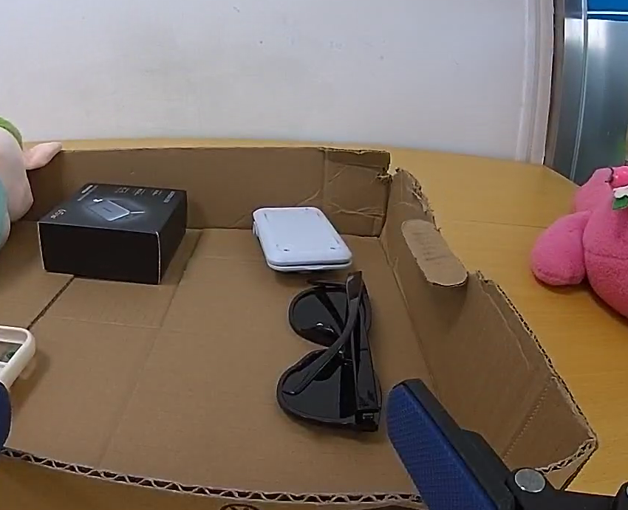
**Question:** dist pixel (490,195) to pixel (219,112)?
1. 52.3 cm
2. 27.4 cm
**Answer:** 1

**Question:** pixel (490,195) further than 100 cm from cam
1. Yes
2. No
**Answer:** 2

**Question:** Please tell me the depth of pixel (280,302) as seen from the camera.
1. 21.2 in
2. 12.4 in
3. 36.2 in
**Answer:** 2

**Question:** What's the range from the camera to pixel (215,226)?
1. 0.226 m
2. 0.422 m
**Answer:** 2

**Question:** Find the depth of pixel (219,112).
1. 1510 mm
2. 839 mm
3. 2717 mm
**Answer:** 2

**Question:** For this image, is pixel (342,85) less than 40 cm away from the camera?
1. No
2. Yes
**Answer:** 1

